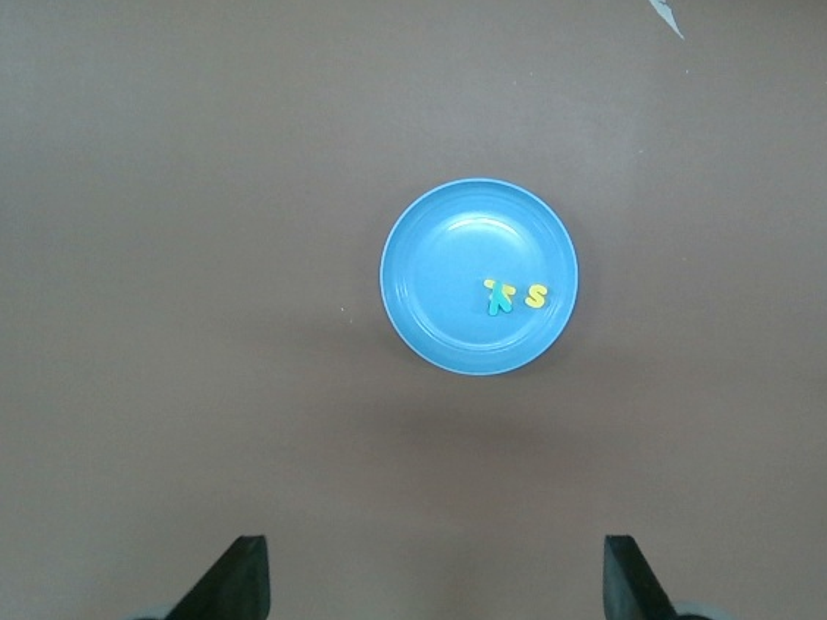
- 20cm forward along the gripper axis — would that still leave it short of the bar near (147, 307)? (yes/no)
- Not visible.
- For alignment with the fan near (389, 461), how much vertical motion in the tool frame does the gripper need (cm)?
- Not in view.
- Find the blue plate. Give the pixel, then the depth in cm.
- (440, 268), 58.7cm
